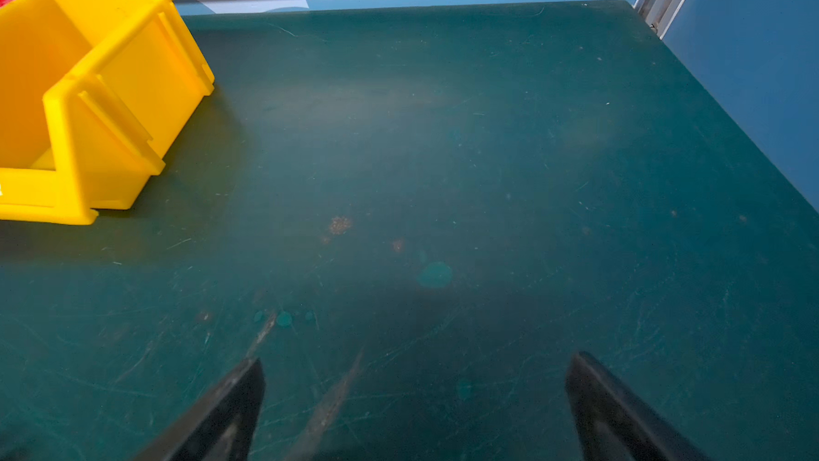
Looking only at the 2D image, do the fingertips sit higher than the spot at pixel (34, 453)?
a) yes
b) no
a

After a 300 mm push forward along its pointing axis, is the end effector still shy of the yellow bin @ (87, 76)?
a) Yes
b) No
b

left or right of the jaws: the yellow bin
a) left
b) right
a

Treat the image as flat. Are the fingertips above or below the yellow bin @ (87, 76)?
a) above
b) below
b

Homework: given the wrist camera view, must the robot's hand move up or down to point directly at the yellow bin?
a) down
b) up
b

